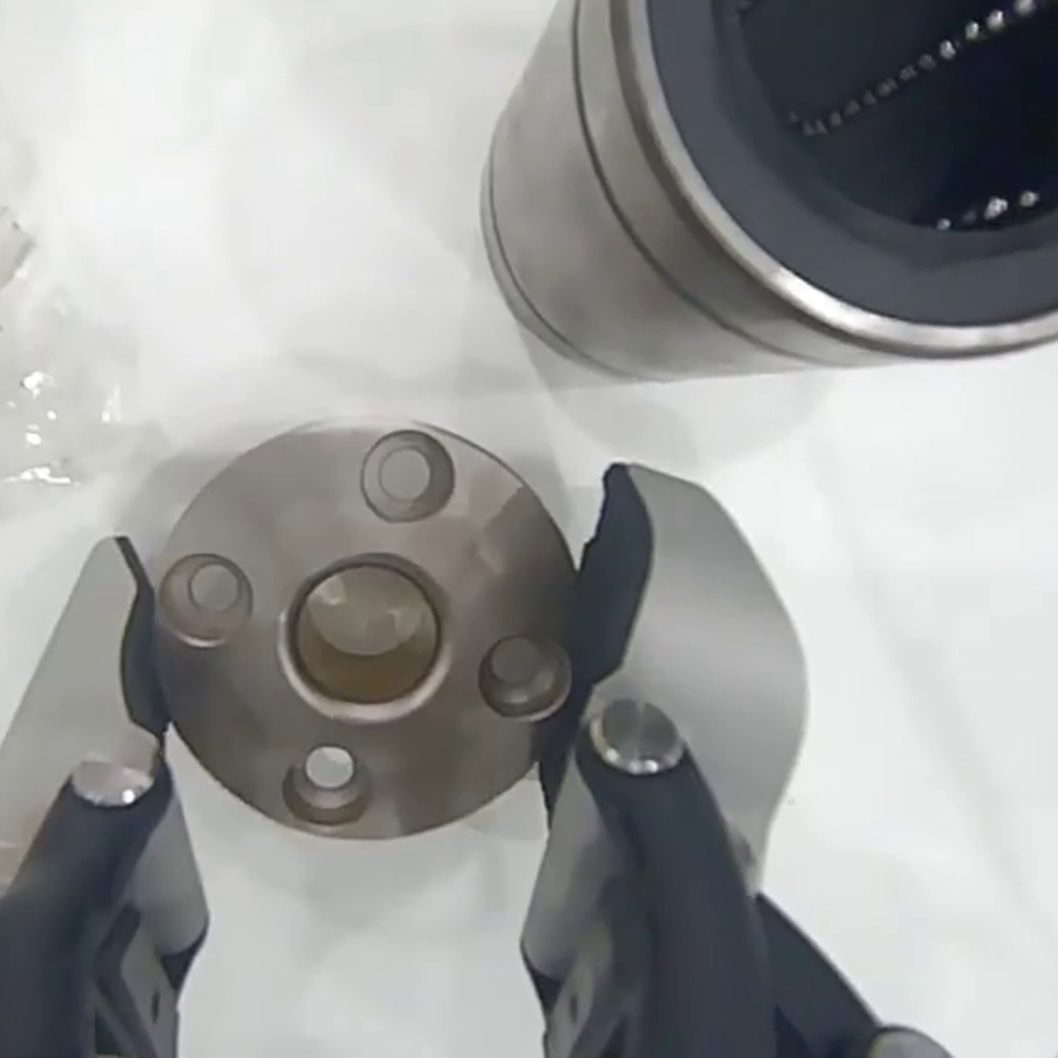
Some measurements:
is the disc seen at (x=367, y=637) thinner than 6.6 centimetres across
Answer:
yes
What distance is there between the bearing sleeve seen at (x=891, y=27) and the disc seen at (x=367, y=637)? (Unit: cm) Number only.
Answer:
8.8
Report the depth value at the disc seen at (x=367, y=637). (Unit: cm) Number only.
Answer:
11.1
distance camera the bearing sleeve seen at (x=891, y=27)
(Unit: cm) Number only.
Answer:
8.7
